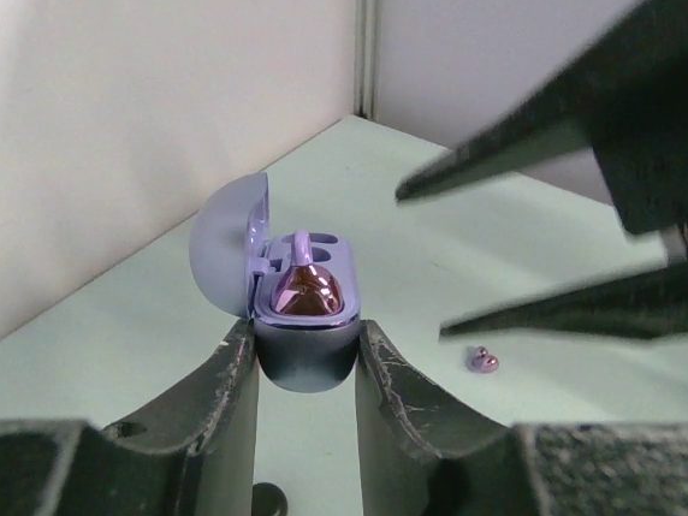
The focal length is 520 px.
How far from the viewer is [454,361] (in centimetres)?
52.7

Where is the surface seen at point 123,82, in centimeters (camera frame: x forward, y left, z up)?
(55.2, 24.0, 19.1)

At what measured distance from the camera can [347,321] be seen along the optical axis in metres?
0.127

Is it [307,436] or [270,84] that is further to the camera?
[270,84]

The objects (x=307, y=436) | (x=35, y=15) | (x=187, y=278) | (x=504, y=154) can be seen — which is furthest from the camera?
(x=187, y=278)

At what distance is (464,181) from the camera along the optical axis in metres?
0.170

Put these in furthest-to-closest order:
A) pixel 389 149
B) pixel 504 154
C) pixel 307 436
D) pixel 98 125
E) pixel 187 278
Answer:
pixel 389 149 > pixel 187 278 > pixel 98 125 > pixel 504 154 > pixel 307 436

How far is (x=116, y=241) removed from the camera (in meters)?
0.624

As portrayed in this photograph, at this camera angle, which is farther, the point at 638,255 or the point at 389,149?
the point at 389,149

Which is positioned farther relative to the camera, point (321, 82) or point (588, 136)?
point (321, 82)

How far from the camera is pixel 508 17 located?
2.380 feet

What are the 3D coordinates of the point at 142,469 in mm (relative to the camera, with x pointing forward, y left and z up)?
(31, 13, -13)

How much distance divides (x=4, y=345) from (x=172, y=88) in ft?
1.130

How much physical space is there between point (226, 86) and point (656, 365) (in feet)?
1.936

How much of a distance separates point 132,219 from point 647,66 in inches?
23.70

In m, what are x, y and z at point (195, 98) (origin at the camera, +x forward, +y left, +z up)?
(0.640, 0.186, 0.199)

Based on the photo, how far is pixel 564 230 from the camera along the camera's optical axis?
681 millimetres

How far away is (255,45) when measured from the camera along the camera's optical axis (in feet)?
2.250

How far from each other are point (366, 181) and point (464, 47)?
0.253m

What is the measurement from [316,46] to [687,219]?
70.6 centimetres

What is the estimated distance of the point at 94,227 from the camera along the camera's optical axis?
1.942 ft

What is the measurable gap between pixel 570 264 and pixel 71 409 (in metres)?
0.572

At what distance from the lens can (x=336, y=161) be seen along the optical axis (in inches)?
31.50
